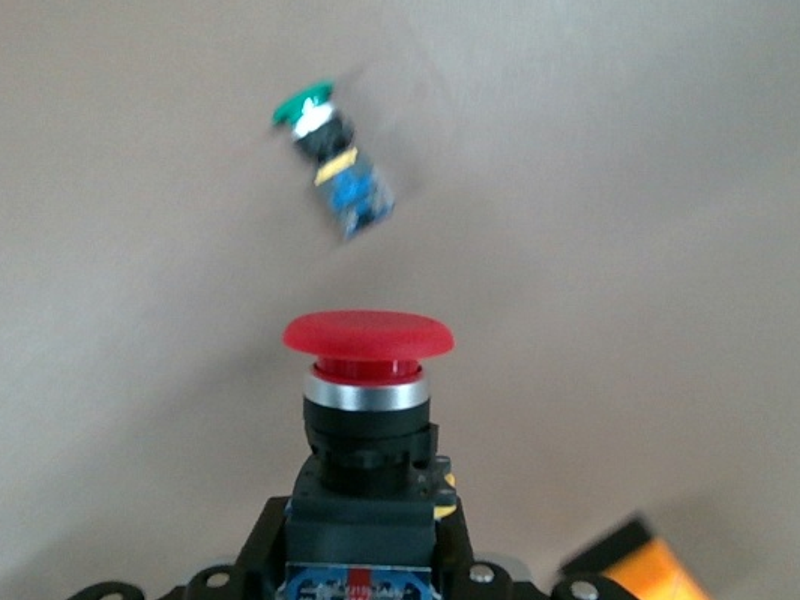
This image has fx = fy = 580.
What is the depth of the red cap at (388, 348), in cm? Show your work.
Physical span: about 3.8 cm
Opposite edges: (291, 348), (451, 348)
Apparent span = 451 - 291 = 160 px
Distance from the camera = focal length * physical span / apparent span = 580 * 3.8 / 160 = 13.8 cm
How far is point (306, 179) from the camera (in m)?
0.344
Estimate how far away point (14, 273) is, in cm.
36.3
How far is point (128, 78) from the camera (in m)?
0.329
